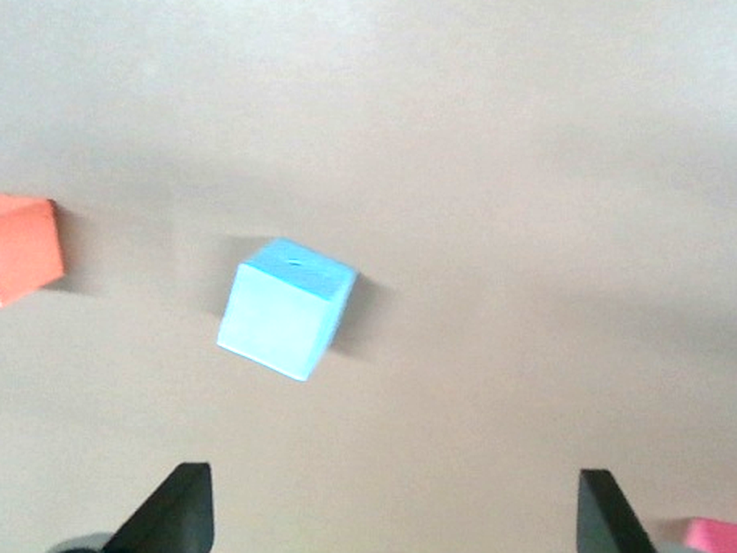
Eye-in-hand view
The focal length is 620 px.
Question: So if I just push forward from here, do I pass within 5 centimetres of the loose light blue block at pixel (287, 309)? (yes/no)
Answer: No.

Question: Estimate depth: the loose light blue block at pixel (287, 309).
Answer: Roughly 38.5 centimetres.

